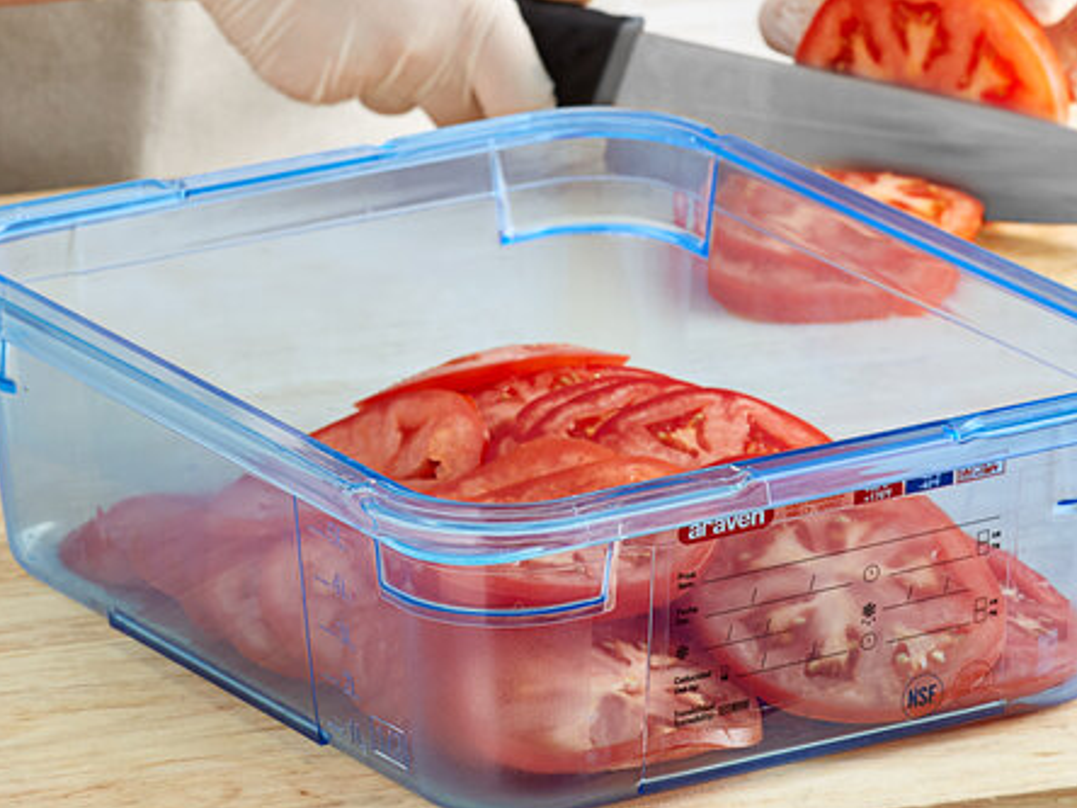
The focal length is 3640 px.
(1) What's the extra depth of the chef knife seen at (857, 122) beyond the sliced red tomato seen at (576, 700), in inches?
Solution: 17.4 inches.
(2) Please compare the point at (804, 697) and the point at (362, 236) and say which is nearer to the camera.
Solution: The point at (804, 697).
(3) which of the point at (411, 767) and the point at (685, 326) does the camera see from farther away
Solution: The point at (685, 326).
